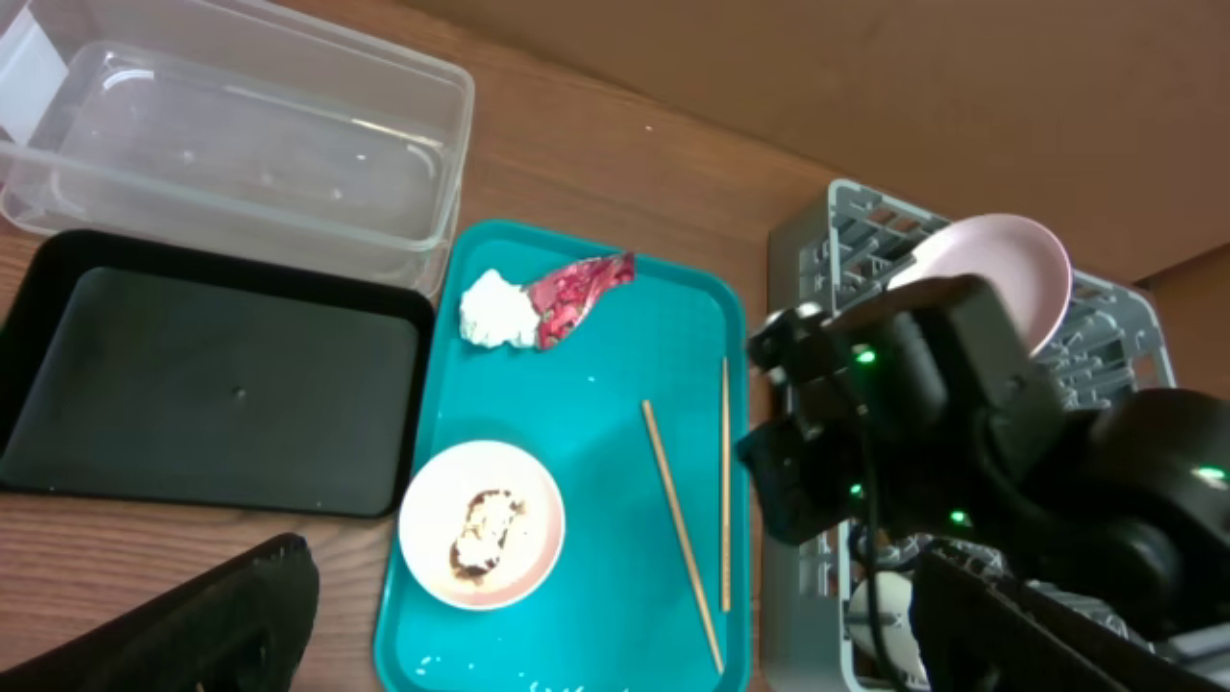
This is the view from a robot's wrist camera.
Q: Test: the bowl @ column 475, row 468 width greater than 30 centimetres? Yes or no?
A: No
